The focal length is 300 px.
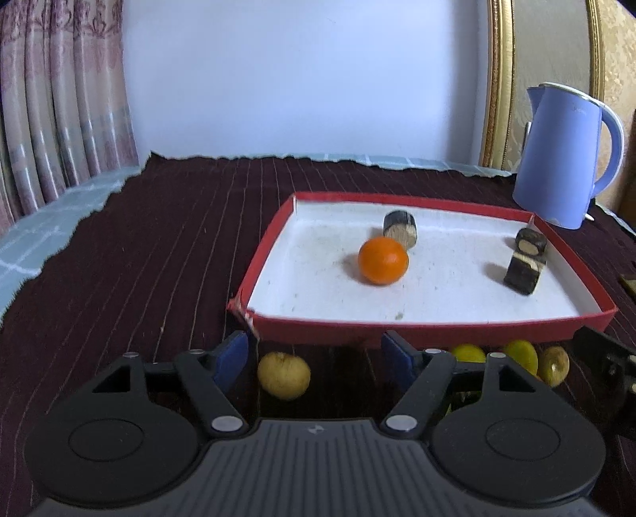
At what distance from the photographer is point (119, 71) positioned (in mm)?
772

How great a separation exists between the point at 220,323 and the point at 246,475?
182 mm

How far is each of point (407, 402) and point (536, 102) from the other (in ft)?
1.759

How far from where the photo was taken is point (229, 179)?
0.488 m

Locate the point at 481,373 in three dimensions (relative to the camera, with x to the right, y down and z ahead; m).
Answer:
(0.053, 0.035, 0.080)

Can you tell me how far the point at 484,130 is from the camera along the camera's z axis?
0.653 metres

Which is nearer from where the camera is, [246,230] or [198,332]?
[198,332]

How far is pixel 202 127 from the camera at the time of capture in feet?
2.933

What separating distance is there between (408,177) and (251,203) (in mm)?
277

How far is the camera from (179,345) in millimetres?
195

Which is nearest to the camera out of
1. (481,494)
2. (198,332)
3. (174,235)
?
(481,494)

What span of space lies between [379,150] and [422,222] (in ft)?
1.969

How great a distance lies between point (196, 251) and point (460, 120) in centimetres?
81.9

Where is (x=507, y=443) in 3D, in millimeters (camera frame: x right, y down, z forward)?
(42, 39, 46)

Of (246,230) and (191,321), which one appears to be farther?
(246,230)

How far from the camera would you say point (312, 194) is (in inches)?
13.01

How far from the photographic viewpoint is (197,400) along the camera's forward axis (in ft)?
0.230

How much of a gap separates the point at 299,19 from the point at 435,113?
0.492 metres

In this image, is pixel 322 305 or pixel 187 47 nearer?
pixel 322 305

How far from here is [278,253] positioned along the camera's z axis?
0.890 feet

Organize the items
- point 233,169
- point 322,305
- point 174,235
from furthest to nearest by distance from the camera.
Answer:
point 233,169, point 174,235, point 322,305

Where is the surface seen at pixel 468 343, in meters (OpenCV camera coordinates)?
(0.102, 0.053, 0.176)

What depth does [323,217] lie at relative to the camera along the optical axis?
33.9cm
